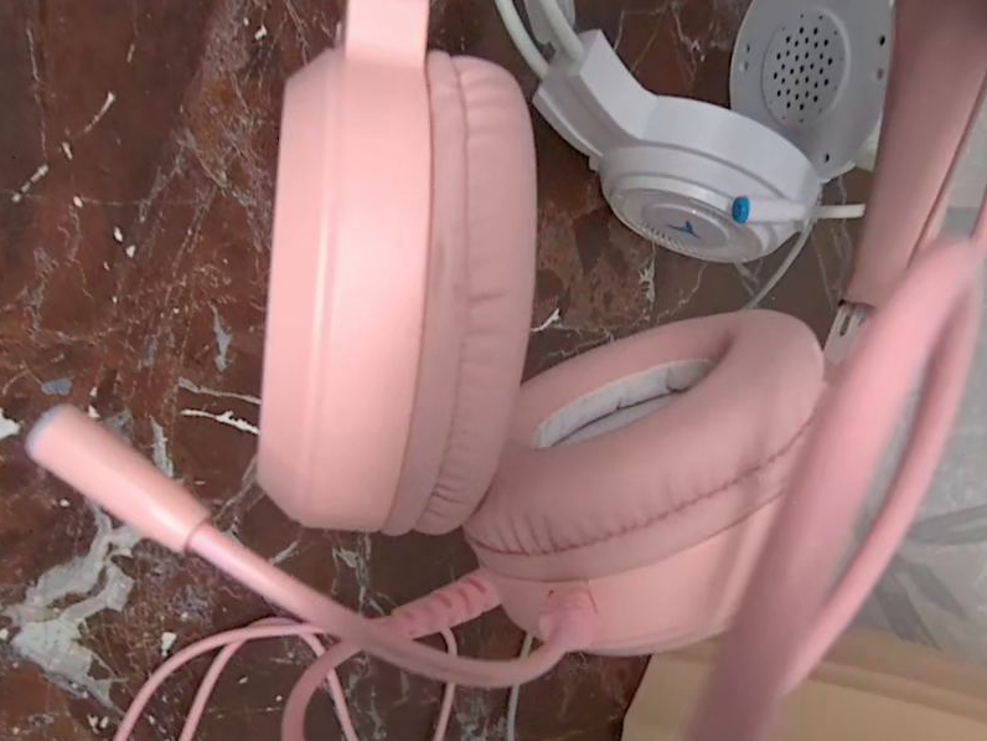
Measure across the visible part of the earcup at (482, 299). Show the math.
Physical size ≈ 1.9 cm
Edge pixels: (428, 294), (529, 304)
Size in pixels = √((529 - 428)² + (304 - 294)²) = 101 px
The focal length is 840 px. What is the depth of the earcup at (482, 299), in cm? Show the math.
Distance from the camera = focal length · physical size / size in pixels = 840 · 1.9 / 101 = 15.8 cm
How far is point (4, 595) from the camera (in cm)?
27.4
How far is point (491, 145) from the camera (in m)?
0.158
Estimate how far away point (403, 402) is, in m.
0.156
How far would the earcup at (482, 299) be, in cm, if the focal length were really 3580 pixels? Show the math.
Distance from the camera = focal length · physical size / size in pixels = 3580 · 1.9 / 101 = 67.3 cm
